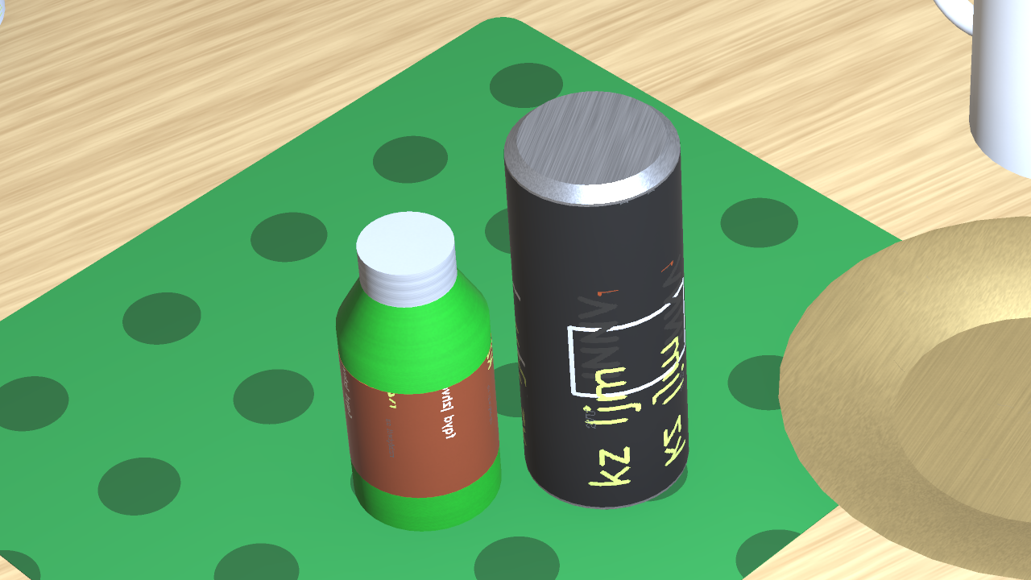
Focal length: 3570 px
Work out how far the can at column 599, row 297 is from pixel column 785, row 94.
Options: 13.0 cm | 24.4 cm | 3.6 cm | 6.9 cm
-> 24.4 cm
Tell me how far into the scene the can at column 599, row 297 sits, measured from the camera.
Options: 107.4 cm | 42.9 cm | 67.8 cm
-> 107.4 cm
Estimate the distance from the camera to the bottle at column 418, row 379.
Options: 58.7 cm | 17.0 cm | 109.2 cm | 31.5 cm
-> 109.2 cm
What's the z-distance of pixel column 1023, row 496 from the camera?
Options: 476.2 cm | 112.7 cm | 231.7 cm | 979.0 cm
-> 112.7 cm
